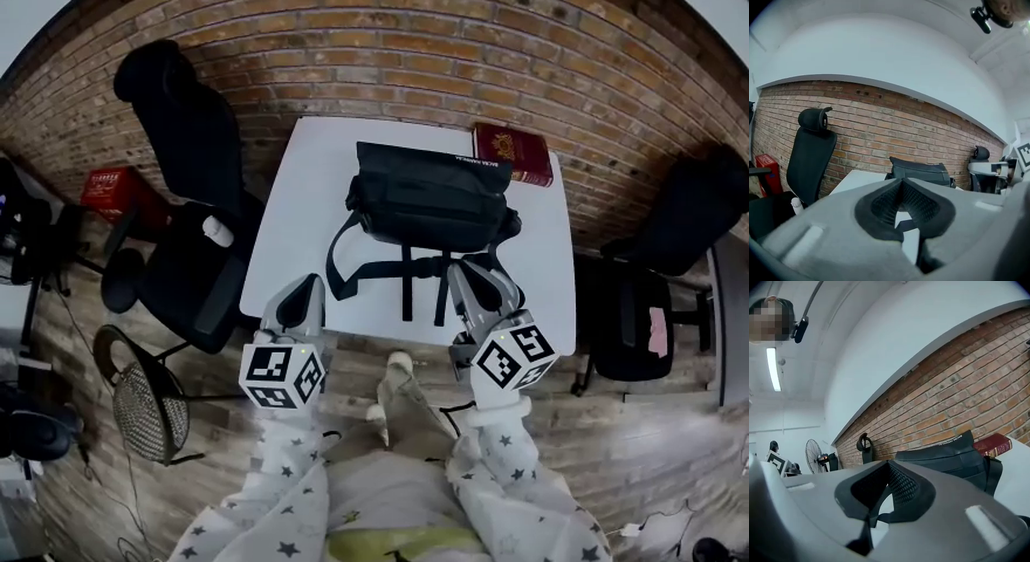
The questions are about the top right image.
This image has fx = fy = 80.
**Question:** From the camera's point of view, is the surface at <925, 95> or the bag at pixel <920, 171> farther away?
[A] the surface at <925, 95>
[B] the bag at pixel <920, 171>
**Answer:** A

**Question:** How far off is the surface at <925, 95> from the bag at pixel <920, 171>?
[A] 113.5 cm
[B] 56.7 cm
**Answer:** B

**Question:** Find the depth of the surface at <880, 103>.
[A] 46.0 cm
[B] 95.1 cm
[C] 66.1 cm
[D] 136.6 cm
**Answer:** C

**Question:** Compute the depth of the surface at <853, 144> in camera coordinates.
[A] 31.7 cm
[B] 63.7 cm
**Answer:** B

**Question:** Tell me if the surface at <950, 74> is nearer to the camera than 26 cm.
[A] Yes
[B] No
**Answer:** B

